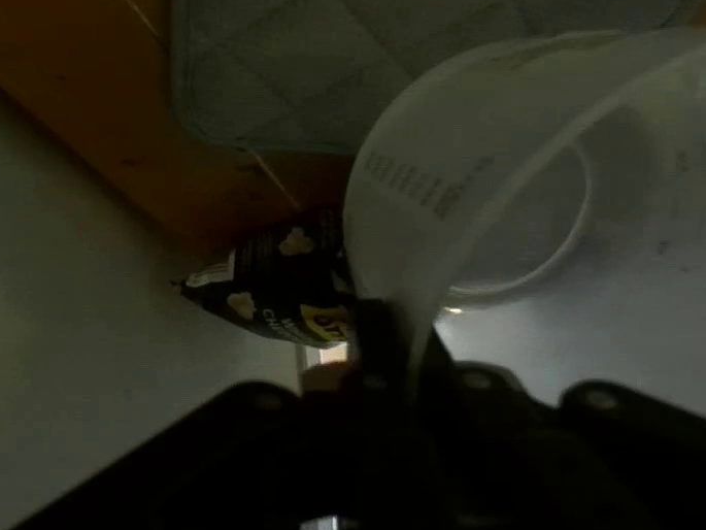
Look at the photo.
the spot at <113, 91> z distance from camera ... 350 mm
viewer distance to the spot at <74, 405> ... 395 mm
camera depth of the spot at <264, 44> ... 323 mm
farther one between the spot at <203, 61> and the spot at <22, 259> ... The spot at <22, 259>
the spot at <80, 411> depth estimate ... 398 mm
